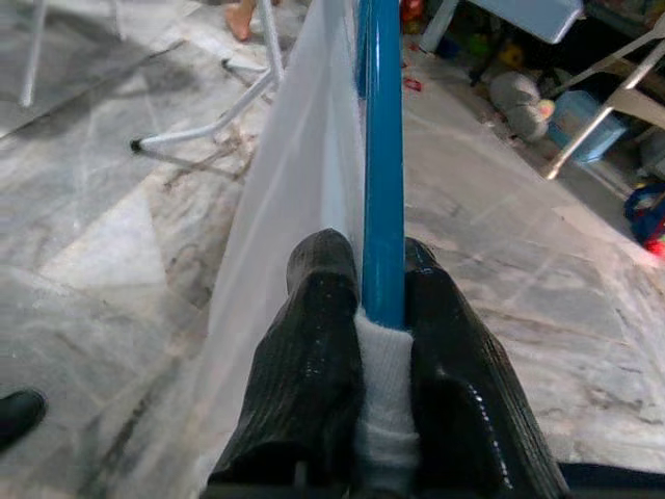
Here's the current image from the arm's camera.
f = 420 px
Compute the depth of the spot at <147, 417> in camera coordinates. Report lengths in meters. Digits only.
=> 0.771
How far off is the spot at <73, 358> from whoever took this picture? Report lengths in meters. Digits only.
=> 0.789
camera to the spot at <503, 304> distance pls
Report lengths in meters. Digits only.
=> 1.209
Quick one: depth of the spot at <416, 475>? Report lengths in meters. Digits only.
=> 0.060
